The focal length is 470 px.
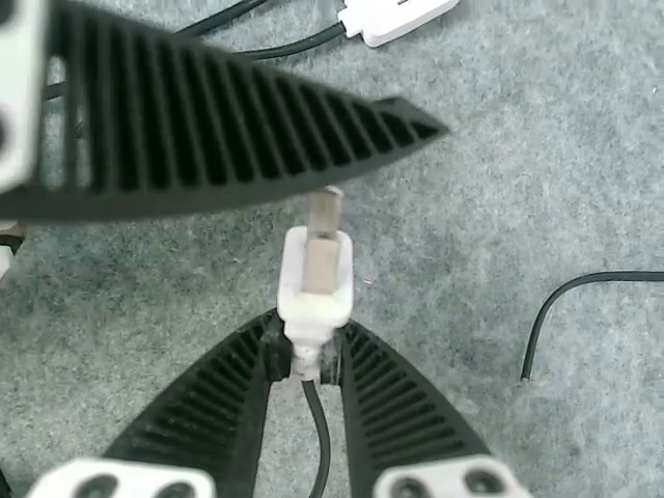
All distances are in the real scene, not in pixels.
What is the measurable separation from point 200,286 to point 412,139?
6.27 inches

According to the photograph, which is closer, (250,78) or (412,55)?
(250,78)

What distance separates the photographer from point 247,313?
0.709 ft

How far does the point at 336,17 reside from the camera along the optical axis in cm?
21.8

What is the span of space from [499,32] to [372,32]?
6.9cm

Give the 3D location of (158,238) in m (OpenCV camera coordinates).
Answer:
(-0.082, -0.005, 0.209)

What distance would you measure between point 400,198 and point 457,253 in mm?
39

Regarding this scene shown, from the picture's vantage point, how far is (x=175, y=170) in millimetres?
55

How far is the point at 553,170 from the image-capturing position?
0.239m

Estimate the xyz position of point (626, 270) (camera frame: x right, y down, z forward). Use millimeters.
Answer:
(150, 11, 248)

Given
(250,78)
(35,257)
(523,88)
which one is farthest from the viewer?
(523,88)

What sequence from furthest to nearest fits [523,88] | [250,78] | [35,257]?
[523,88] > [35,257] > [250,78]

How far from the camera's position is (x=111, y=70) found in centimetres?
5.1

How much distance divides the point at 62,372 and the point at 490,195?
0.214 meters

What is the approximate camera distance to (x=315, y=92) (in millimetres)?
65

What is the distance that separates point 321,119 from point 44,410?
20.6 cm

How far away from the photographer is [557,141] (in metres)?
0.239

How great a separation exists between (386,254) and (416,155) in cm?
5.1

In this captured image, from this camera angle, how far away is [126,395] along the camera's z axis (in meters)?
0.209

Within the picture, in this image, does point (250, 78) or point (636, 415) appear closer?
point (250, 78)

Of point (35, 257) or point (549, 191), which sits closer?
point (35, 257)

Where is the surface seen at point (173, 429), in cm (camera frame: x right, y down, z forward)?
(-3.0, 3.2, 8.4)

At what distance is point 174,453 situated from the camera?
0.258ft
